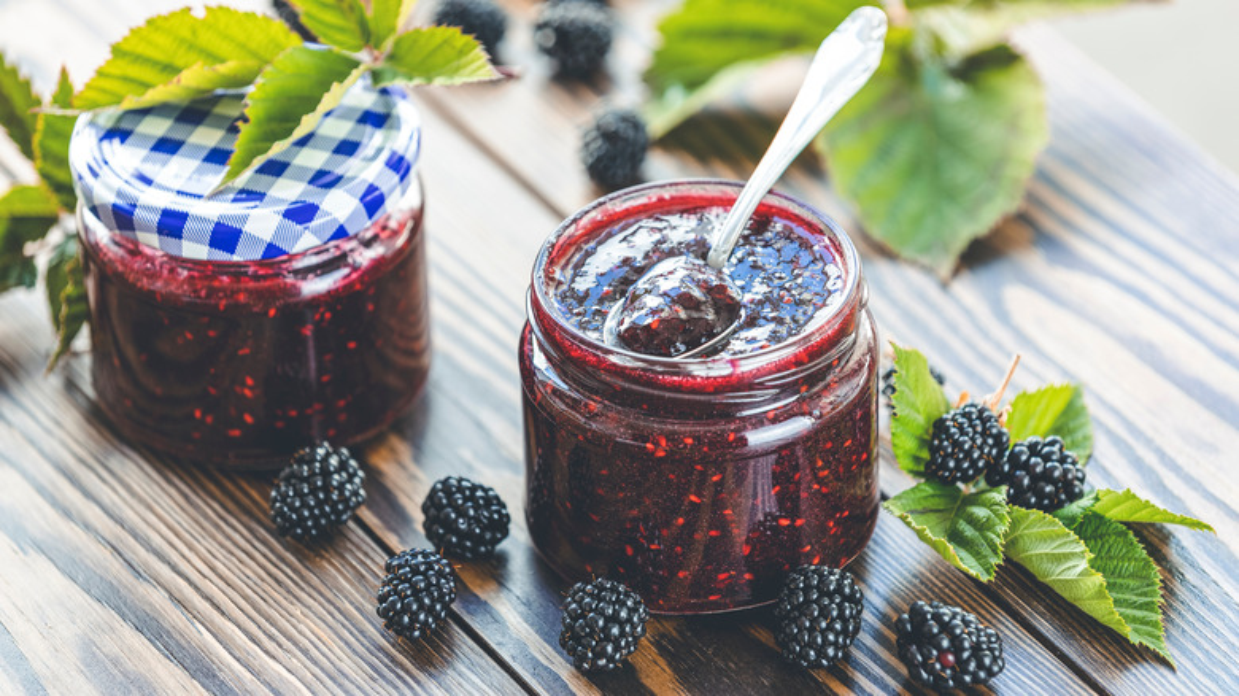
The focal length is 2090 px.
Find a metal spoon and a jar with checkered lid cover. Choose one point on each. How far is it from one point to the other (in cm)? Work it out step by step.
Metal spoon: pixel (783, 150), depth ≈ 47.1 cm
Jar with checkered lid cover: pixel (254, 277), depth ≈ 47.2 cm
Gap across the image ≈ 12.3 cm
Depth gap = 47.2 - 47.1 = 0.1 cm
Straight-line distance = sqrt(gap across the image^2 + depth gap^2) = sqrt(12.3^2 + 0.1^2) = 12.3 cm
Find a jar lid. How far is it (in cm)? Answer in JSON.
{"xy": [266, 199], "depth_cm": 46.9}
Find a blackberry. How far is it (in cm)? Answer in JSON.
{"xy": [947, 647], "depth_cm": 44.6}
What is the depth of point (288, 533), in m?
0.484
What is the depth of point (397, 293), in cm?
49.6
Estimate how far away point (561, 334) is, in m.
0.445
